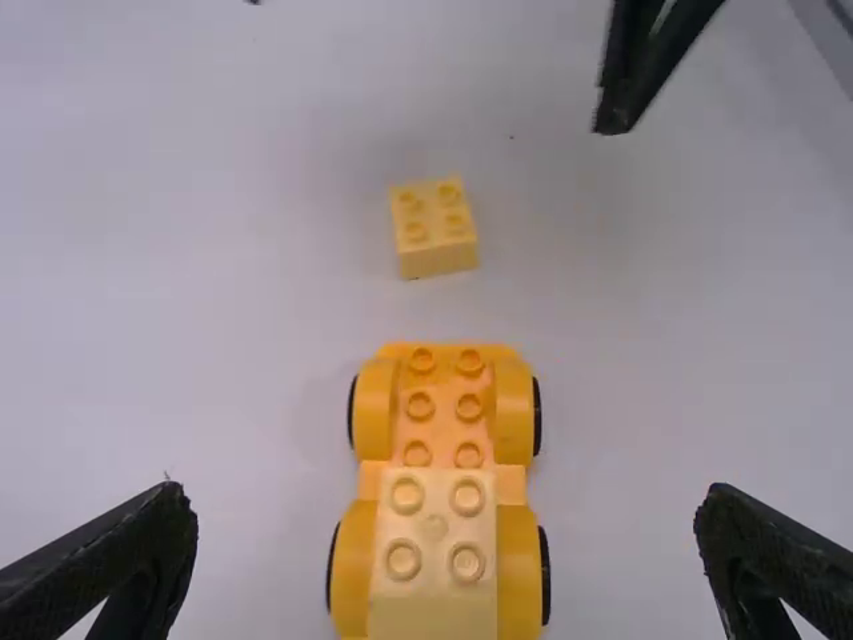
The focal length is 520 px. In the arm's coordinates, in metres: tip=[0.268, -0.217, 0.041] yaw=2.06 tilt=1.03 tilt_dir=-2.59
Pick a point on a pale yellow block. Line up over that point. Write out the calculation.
Pale yellow block: pixel (433, 580)
Going straight down, the gripper lands at: (458, 552)
Offset right in the image: about -0.006 m
Offset up in the image: about -0.006 m
Image right, in the arm's axes = (cos(yaw), sin(yaw)) = (cos(2.06), sin(2.06)) = (-0.470, 0.883)
Image up, in the arm's axes = (-sin(yaw), cos(yaw)) = (-0.883, -0.470)
Move = offset right * image right + offset up * image up = -0.006 * (-0.470, 0.883) + (-0.006) * (-0.883, -0.470) = (0.008, -0.002) m
New position = tip + move = (0.268, -0.217) + (0.008, -0.002) = (0.276, -0.219) m
Distance to move = sqrt(0.008^2 + (-0.002)^2) = 0.008 m
Lined up to begin with (within 0.02 m)? 0.008 < 0.02, so yes
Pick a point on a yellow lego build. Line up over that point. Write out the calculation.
Yellow lego build: pixel (433, 223)
Going straight down, the gripper lands at: (458, 552)
Offset right in the image: about -0.008 m
Offset up in the image: about 0.127 m
Image right, in the arm's axes = (cos(yaw), sin(yaw)) = (cos(2.06), sin(2.06)) = (-0.470, 0.883)
Image up, in the arm's axes = (-sin(yaw), cos(yaw)) = (-0.883, -0.470)
Move = offset right * image right + offset up * image up = -0.008 * (-0.470, 0.883) + 0.127 * (-0.883, -0.470) = (-0.108, -0.067) m
New position = tip + move = (0.268, -0.217) + (-0.108, -0.067) = (0.160, -0.284) m
Distance to move = sqrt((-0.108)^2 + (-0.067)^2) = 0.127 m
Lined up to begin with (within 0.02 m)? 0.127 >= 0.02, so no
